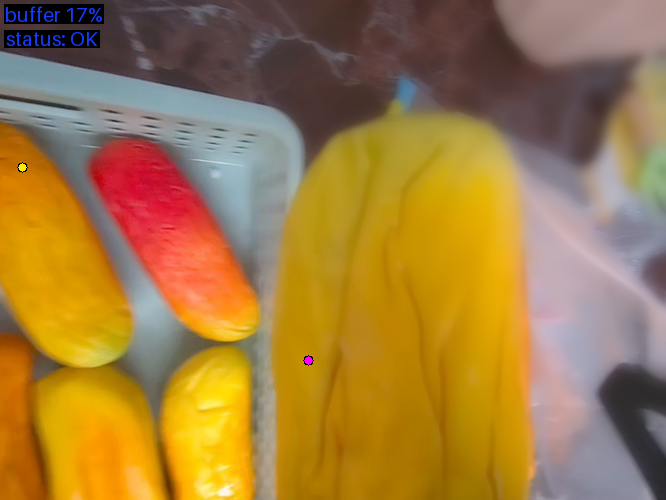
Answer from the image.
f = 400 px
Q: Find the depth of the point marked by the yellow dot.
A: I'd estimate 218 mm.
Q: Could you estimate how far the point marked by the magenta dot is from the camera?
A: Somewhere near 69 mm.
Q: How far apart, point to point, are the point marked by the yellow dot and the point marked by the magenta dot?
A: Best guess: 208 mm.
